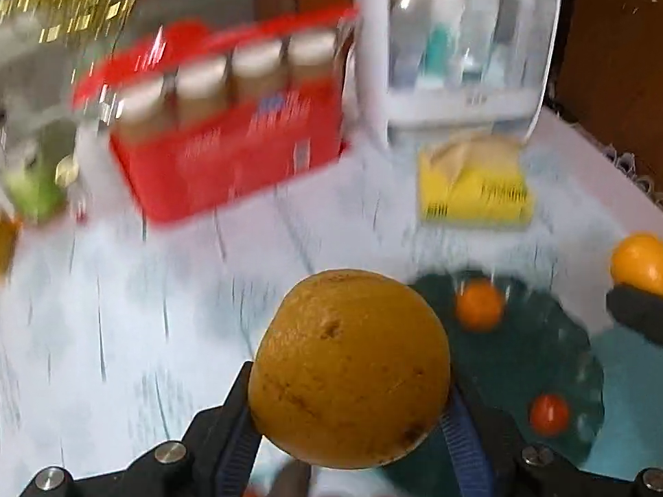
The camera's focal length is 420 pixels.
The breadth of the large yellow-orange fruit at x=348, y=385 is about 48 mm.
